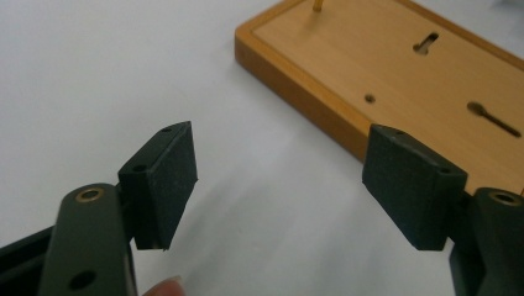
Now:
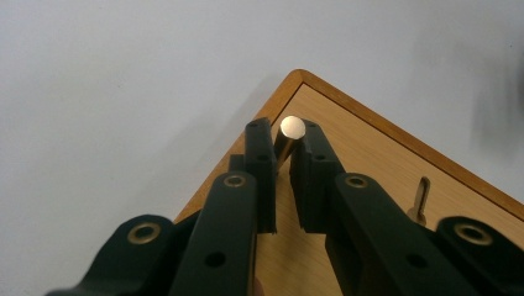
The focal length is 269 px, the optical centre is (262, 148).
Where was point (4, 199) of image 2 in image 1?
[159, 15]
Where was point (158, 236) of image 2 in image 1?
on the gripper
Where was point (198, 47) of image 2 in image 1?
out of view
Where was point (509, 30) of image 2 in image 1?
out of view
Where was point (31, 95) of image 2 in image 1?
out of view
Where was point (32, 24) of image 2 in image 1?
out of view
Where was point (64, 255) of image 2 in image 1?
[185, 43]
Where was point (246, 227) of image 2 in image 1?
on the gripper
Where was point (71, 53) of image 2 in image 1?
out of view
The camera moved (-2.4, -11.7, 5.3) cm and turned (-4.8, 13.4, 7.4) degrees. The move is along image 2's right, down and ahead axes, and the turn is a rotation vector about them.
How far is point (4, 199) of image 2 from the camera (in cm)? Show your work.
In image 1: (159, 15)
Lens distortion: small
Corrected for the turn = (159, 15) rotated by (4.8, -13.4, -7.4) degrees = (48, -14)
Disparity in y = -14 − 199 = -213 px
Pixels from centre = -14 − 148 = -162 px
Depth = (focal length × move down − pixels from centre × move ahead) ÷ disparity = (269 × (-11.7) − (-162) × 5.3) ÷ (-213) = (-3147.3 − (-858.6)) ÷ (-213) = -2288.7 ÷ (-213) = 10.7 cm
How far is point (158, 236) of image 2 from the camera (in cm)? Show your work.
In image 1: it moves with the camera, so can't triangulate
Depth by eye ≈ 5.9 cm
